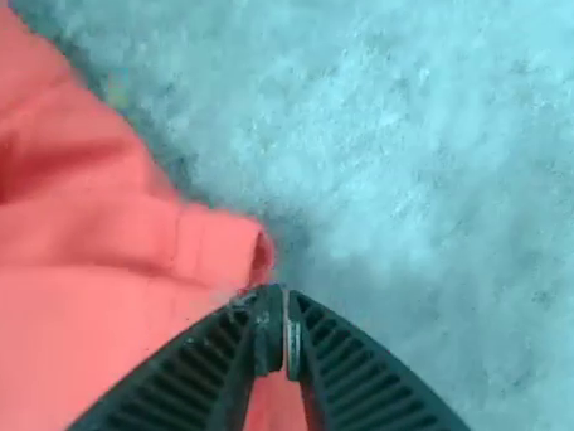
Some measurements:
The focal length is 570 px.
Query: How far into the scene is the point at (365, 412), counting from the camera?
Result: About 3.6 in.
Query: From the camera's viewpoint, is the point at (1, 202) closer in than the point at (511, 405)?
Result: Yes.
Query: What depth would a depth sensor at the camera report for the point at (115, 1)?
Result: About 5.5 in.
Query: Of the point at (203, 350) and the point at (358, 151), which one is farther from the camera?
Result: The point at (358, 151).
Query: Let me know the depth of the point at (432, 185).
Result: About 6.3 in.
